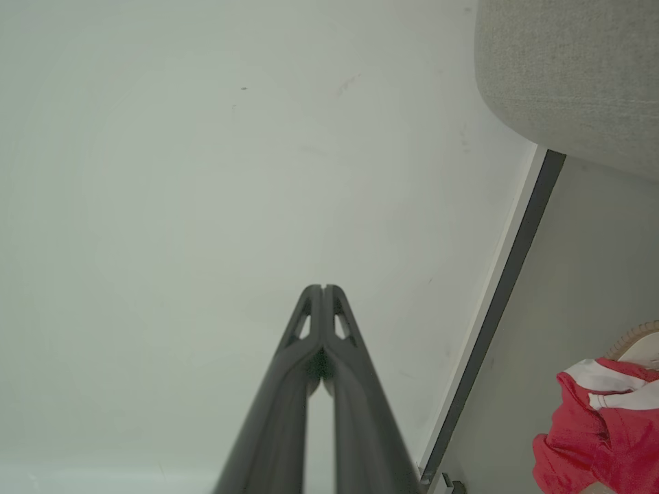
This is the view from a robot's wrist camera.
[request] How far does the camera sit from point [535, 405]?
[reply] 64.6 cm
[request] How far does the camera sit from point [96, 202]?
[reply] 61.6 cm
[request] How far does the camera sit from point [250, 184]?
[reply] 62.0 cm
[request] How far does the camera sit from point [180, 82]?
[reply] 54.7 cm
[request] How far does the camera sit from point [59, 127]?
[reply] 56.0 cm
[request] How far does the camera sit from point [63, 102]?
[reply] 54.6 cm
